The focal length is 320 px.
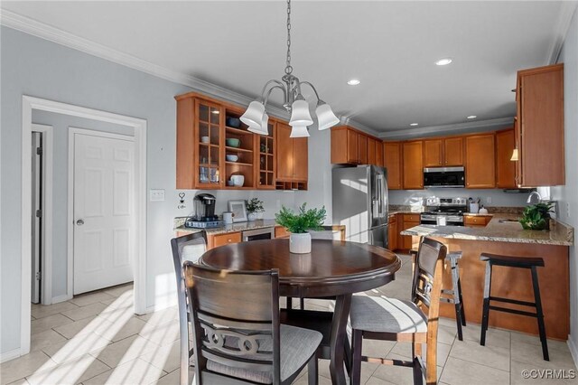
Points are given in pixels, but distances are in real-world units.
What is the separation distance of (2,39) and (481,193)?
7017 millimetres

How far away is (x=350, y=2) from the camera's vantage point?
225 centimetres

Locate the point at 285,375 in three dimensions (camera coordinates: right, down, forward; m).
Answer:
(-0.01, 0.73, 1.28)

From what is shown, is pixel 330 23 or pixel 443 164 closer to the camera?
pixel 330 23

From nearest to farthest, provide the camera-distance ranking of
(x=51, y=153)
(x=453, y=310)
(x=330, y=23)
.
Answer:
(x=330, y=23)
(x=453, y=310)
(x=51, y=153)

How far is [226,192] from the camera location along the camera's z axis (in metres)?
4.23

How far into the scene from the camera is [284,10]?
2.33 metres

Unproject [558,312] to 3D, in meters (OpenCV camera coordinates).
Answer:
(2.23, 0.99, 2.64)

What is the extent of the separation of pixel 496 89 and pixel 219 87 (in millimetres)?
3539

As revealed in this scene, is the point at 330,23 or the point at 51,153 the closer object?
the point at 330,23

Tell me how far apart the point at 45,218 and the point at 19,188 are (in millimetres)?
1333

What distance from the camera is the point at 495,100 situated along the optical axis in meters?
4.63

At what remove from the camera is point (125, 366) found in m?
2.30

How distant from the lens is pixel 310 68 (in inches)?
134

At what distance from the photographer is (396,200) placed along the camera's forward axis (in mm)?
6992

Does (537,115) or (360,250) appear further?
(537,115)

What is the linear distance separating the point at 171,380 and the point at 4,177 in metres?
1.94

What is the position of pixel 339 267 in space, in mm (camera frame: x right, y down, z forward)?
(259, 385, 1651)

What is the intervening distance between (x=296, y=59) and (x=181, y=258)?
7.36 feet

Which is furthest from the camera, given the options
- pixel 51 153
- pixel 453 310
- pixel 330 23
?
pixel 51 153

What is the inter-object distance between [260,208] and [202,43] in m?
2.46

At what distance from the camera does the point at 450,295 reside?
3.03 meters

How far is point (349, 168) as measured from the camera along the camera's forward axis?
5.49 metres
